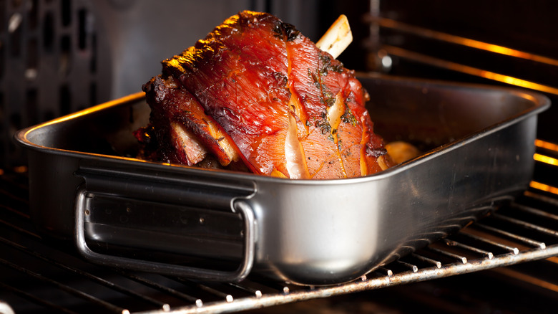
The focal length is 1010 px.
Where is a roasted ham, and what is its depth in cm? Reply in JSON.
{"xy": [260, 105], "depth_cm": 75.3}
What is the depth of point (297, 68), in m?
0.78
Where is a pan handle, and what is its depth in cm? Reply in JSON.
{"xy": [164, 266], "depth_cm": 70.8}
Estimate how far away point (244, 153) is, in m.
0.74
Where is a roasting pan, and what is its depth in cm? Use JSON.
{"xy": [283, 207], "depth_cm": 67.5}
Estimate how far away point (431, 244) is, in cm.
80.2
